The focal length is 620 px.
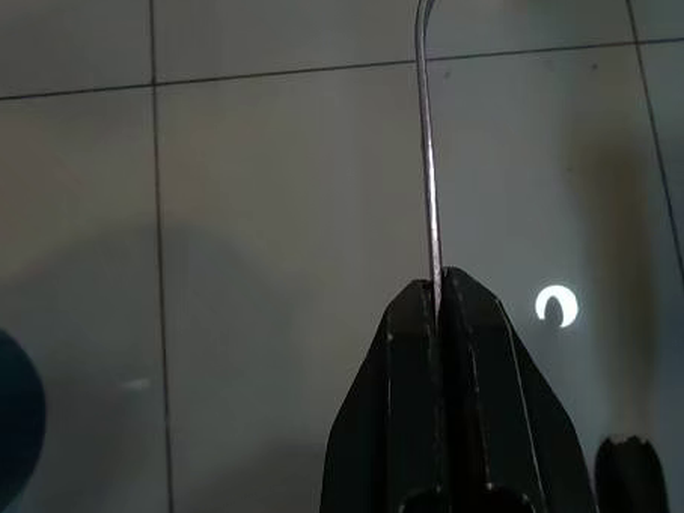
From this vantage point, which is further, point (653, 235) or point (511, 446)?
point (653, 235)

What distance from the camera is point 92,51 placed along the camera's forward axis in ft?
2.604

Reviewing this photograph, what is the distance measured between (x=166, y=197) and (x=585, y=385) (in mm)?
519

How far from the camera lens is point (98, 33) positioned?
798 mm

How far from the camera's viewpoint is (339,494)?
7.0cm

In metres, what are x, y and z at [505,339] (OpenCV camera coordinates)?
(0.022, 0.011, 0.084)

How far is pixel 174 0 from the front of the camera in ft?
2.587

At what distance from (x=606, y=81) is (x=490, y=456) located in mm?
778

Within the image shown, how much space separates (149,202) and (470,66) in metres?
0.417

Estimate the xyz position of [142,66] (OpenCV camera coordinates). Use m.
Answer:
(-0.250, -0.238, 0.775)

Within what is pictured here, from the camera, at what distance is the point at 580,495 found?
0.223ft

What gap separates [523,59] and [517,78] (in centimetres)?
2.9

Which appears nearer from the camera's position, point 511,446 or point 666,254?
point 511,446

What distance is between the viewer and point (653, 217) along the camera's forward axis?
27.69 inches

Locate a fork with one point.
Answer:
[425,80]

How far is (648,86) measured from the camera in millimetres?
740

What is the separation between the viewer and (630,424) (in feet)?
2.168
